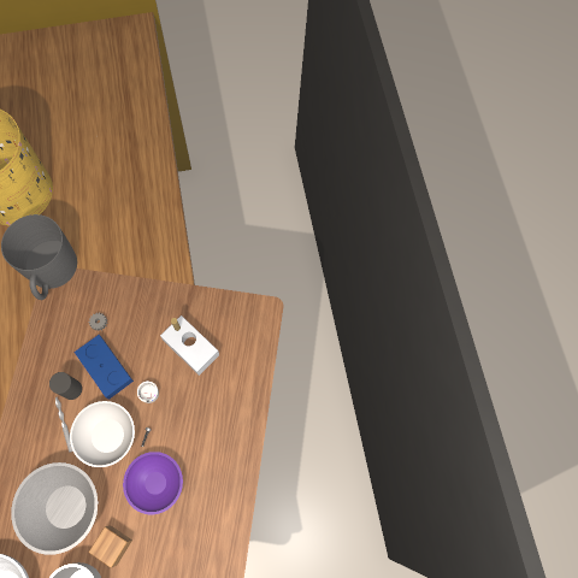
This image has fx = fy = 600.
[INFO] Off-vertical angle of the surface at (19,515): 25°
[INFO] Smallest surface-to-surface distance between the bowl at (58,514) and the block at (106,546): 1.6 centimetres
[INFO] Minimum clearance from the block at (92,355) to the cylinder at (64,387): 2.2 centimetres
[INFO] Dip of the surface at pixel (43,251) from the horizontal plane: 1°
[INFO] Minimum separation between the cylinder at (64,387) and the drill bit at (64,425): 0.8 centimetres
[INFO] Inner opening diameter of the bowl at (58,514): 11.7 centimetres
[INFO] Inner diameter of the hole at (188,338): 2.4 centimetres
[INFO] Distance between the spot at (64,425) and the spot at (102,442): 6.9 centimetres
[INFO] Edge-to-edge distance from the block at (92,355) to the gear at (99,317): 1.3 centimetres
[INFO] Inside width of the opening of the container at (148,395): 2.9 centimetres
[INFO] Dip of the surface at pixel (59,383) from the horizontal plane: 0°
